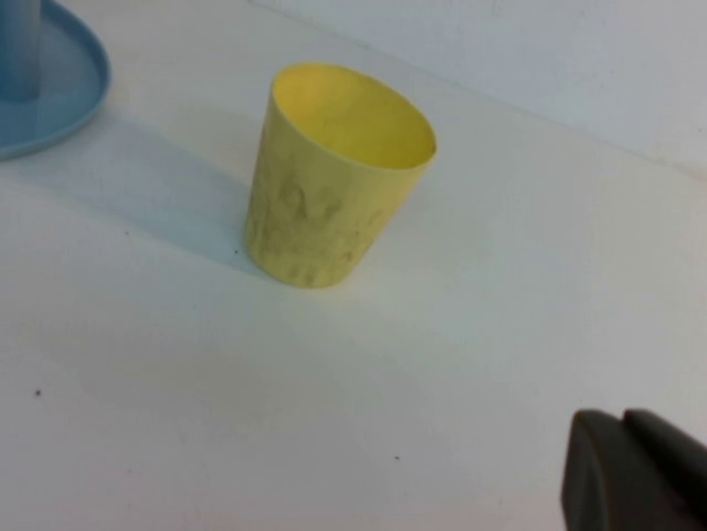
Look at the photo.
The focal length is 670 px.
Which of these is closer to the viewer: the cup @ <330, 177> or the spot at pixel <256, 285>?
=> cup @ <330, 177>
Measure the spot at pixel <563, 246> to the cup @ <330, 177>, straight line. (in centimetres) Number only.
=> 23.9
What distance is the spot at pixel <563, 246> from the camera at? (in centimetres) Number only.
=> 45.4
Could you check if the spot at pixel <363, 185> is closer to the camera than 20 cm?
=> No
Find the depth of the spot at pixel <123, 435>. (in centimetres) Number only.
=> 24.5
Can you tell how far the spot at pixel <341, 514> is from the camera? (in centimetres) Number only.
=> 25.6
